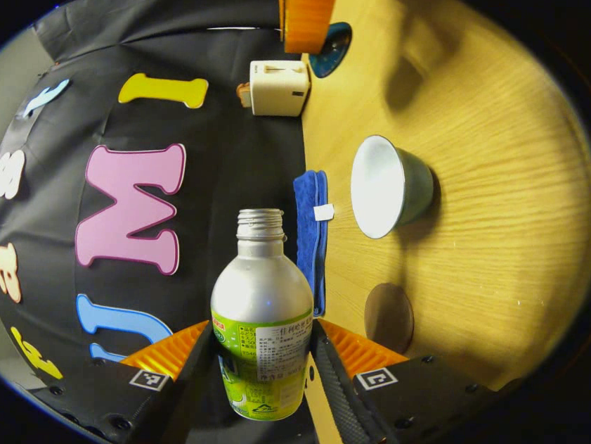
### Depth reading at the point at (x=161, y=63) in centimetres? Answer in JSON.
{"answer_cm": 42}

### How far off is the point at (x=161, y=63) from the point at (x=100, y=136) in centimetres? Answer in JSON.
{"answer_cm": 32}

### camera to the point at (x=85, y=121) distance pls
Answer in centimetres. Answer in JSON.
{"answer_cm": 40}

